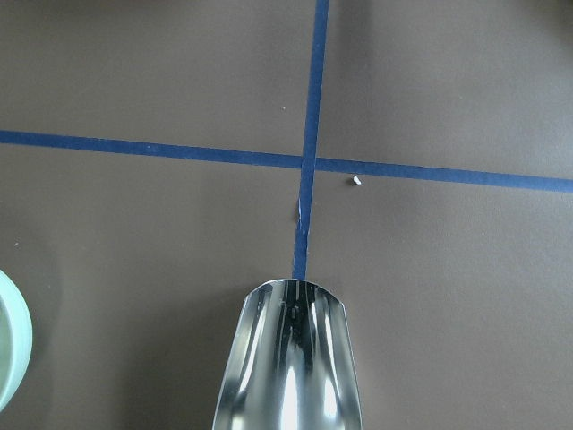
The spot at (84, 239) — depth (m)? Roughly is fine. The spot at (84, 239) sits 0.31 m from the camera.
Compute the norm of the vector from the spot at (84, 239) to the spot at (550, 411). [m] Roughly is fine. The spot at (550, 411) lies at a distance from the spot at (84, 239) of about 0.37 m.
What's the z-distance of the spot at (83, 27) from the camera (m)? Roughly is fine. From the lens, the spot at (83, 27) is about 0.33 m away.
